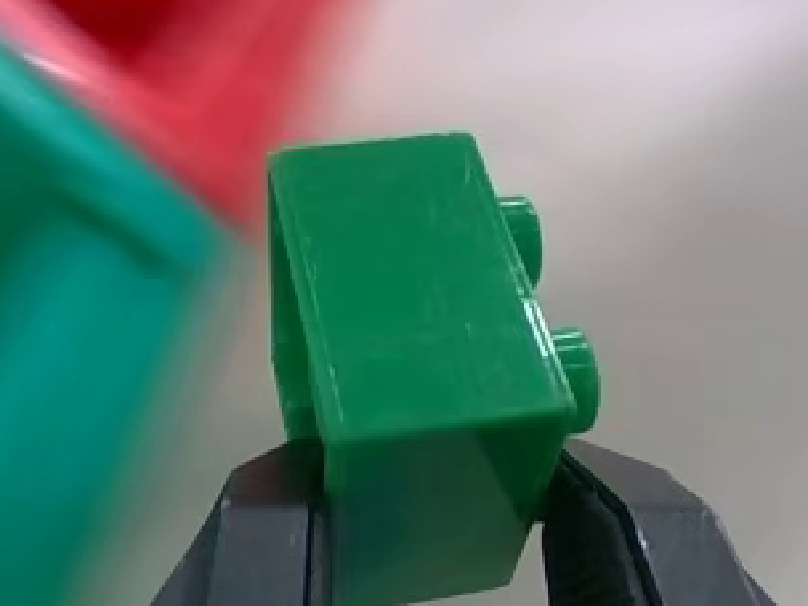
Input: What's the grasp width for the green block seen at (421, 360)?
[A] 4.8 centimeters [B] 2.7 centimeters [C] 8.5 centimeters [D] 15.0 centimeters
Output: B
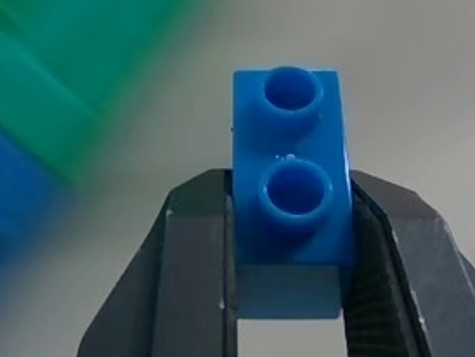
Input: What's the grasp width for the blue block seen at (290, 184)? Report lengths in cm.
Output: 1.5 centimeters.
